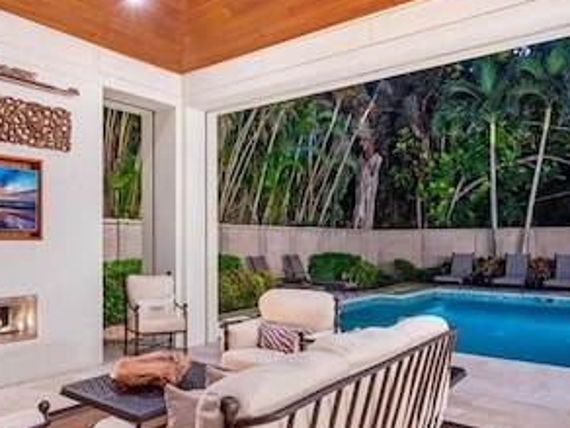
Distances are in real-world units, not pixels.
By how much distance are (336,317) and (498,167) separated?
1159cm

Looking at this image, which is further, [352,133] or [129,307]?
[352,133]

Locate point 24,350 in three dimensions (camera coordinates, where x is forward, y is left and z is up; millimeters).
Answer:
(4383, 2525, -1331)

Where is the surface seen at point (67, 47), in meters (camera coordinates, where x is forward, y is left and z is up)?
(4.96, 2.27, 1.72)

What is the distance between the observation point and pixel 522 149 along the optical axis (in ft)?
49.1

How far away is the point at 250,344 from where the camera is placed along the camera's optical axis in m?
4.36

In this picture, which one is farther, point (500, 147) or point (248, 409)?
point (500, 147)

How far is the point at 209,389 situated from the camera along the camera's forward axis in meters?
1.58

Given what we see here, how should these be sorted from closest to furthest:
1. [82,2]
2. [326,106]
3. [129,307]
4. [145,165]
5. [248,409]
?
[248,409] → [82,2] → [129,307] → [145,165] → [326,106]

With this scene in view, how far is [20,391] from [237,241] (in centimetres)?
776

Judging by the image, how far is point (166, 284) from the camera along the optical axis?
19.3 ft

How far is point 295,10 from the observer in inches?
210

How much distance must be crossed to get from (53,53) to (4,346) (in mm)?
2957

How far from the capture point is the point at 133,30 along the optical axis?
5376 mm

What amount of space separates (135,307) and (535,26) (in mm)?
4463

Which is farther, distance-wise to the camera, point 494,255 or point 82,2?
point 494,255

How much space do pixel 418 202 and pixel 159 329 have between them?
11908 mm

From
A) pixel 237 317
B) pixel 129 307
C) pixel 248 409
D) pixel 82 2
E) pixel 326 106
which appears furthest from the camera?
pixel 326 106

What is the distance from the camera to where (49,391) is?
4158mm

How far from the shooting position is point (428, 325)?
112 inches

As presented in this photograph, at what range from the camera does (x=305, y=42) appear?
18.5ft

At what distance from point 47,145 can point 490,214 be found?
12.9 meters

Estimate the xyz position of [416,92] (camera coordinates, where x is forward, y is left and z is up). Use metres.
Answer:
(15.97, -3.42, 3.36)
